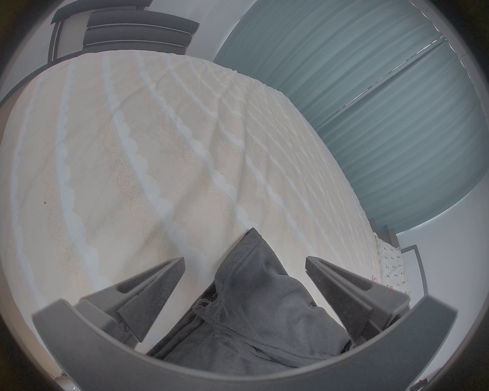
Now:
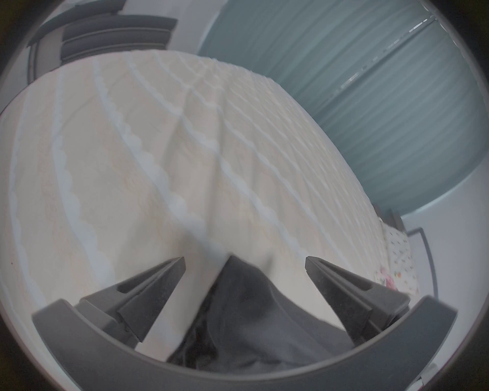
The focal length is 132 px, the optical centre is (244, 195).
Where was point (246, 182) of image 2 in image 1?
[262, 173]
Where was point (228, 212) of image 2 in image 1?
[250, 191]
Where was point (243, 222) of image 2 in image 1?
[259, 199]
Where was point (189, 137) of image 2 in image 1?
[223, 135]
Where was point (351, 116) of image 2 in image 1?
[352, 134]
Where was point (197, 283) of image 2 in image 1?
[228, 234]
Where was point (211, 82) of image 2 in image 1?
[234, 93]
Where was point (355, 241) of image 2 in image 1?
[346, 242]
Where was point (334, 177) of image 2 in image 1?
[331, 185]
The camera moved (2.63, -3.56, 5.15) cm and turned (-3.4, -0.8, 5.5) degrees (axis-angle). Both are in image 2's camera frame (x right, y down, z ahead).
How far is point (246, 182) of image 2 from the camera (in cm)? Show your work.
Match in image 1: (262, 173)
Lens distortion: small
Corrected for the turn = (262, 173) rotated by (3.4, 0.8, -5.5) degrees = (262, 163)
Disparity in y = 163 - 182 = -19 px
Pixels from centre = 163 - 195 = -32 px
Depth = (focal length * move down - pixels from centre * move ahead) / disparity = (132 * (-3.56) - (-32) * 5.15) / (-19) = (-469.92 - (-164.8)) / (-19) = -305.12 / (-19) = 16.1 cm
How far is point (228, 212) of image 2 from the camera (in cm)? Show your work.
Match in image 1: (250, 191)
Lens distortion: small
Corrected for the turn = (250, 191) rotated by (3.4, 0.8, -5.5) degrees = (251, 182)
Disparity in y = 182 - 212 = -30 px
Pixels from centre = 182 - 195 = -13 px
Depth = (focal length * move down - pixels from centre * move ahead) / disparity = (132 * (-3.56) - (-13) * 5.15) / (-30) = (-469.92 - (-66.95)) / (-30) = -402.97 / (-30) = 13.4 cm
